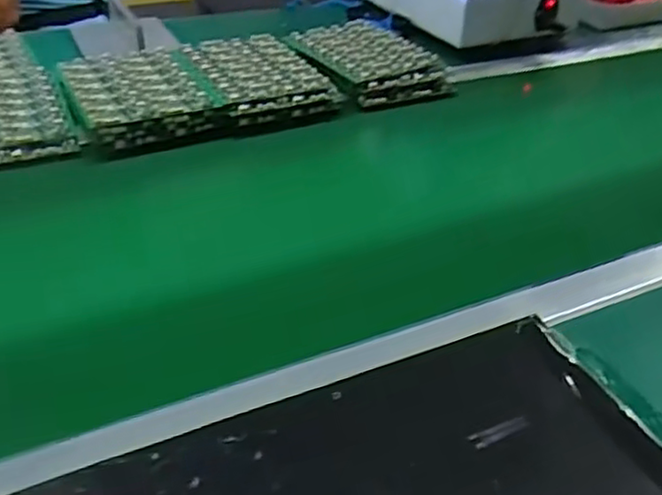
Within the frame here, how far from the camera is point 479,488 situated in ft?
1.481

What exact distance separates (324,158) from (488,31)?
36.8cm

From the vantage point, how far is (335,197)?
48.05 inches

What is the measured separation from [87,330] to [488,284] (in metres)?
0.686

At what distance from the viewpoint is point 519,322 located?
0.572 meters

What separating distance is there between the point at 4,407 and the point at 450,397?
847 mm

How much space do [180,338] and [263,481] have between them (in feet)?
2.640

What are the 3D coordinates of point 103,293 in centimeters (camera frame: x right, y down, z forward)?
(-40.1, 8.2, 118.3)

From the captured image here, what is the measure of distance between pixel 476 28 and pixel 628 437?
699 millimetres

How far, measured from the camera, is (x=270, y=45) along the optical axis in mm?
939

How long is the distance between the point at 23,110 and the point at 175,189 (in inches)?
18.58

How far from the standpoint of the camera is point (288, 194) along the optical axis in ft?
4.084

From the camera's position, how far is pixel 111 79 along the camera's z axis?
81.1cm

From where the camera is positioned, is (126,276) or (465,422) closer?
(465,422)

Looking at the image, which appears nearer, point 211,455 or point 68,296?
point 211,455

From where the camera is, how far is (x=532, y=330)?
566 millimetres

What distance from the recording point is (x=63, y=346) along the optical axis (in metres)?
1.140

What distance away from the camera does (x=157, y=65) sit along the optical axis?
85.3 centimetres

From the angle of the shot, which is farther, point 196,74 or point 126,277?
point 126,277

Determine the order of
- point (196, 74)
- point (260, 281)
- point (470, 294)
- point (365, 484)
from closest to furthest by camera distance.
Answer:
point (365, 484), point (196, 74), point (470, 294), point (260, 281)

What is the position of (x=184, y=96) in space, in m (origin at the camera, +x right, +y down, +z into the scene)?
(-0.171, -0.177, 0.786)

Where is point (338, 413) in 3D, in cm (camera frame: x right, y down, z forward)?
(0.5, 12.1, 48.9)

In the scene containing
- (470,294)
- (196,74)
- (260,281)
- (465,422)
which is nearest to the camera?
(465,422)
